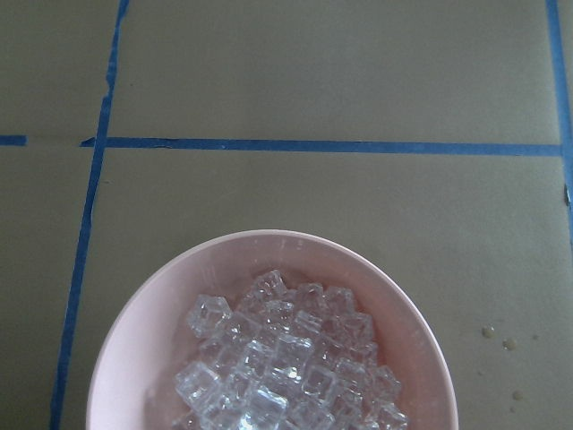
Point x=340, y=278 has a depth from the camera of 0.275m.
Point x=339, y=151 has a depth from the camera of 0.357m.
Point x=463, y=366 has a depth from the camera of 0.312m.
